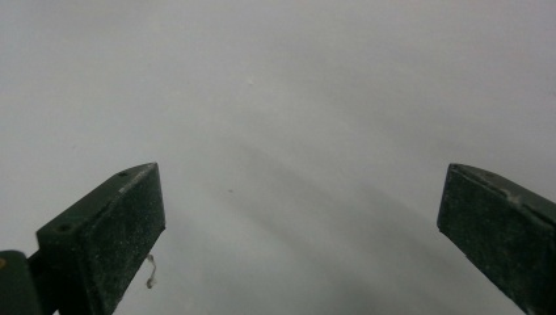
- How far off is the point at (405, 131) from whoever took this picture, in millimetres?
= 127
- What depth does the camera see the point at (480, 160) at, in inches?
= 4.7
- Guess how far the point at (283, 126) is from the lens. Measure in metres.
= 0.136
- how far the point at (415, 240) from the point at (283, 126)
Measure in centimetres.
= 7.4
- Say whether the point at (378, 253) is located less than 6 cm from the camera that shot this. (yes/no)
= no
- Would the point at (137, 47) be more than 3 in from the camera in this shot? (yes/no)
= yes
